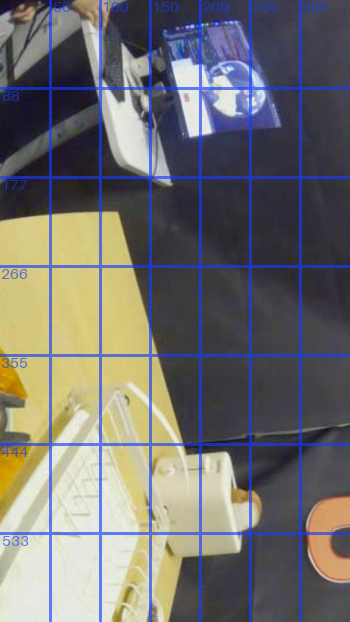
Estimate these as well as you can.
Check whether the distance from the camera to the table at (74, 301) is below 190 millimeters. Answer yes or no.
no

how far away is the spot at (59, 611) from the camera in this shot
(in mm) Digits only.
247

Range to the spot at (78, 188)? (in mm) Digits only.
1089

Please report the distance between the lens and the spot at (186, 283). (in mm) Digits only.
1098

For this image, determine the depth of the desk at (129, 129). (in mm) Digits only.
846

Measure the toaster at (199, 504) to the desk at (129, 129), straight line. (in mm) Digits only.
892

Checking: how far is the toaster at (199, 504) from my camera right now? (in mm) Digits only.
557

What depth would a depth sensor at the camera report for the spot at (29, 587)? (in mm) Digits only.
220

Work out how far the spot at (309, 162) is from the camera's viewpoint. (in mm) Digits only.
943

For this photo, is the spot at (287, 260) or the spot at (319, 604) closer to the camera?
spot at (319, 604)

